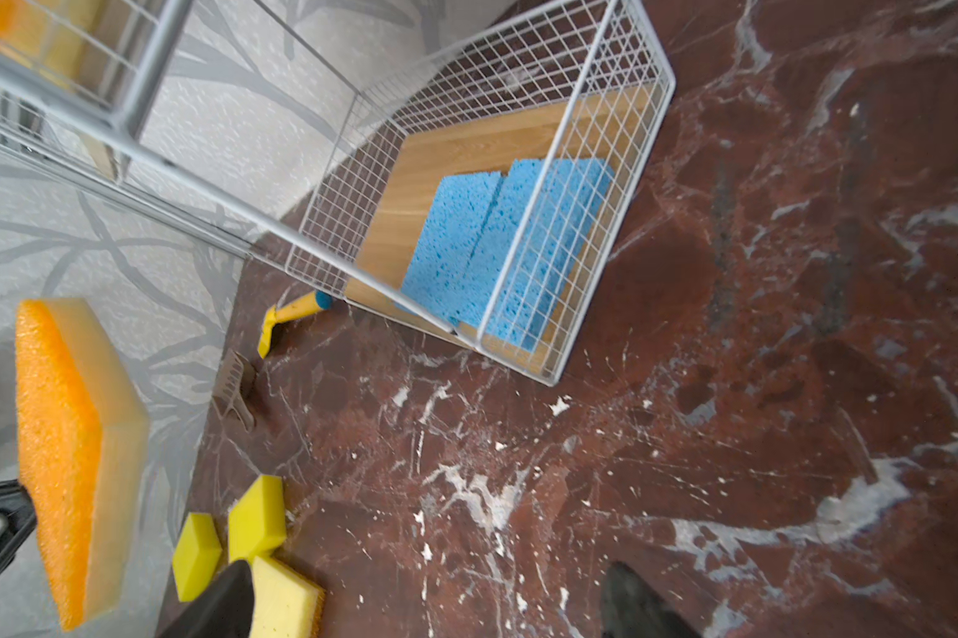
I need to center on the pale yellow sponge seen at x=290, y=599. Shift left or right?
From what I can see, left.
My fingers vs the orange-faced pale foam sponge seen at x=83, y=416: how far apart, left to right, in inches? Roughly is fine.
Probably 4 in left.
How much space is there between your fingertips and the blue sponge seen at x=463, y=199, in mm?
roughly 308 mm
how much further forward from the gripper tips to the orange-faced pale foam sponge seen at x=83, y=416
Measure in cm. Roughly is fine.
Estimated 5 cm.
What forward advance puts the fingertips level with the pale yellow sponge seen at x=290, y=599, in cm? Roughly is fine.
Around 18 cm to go.
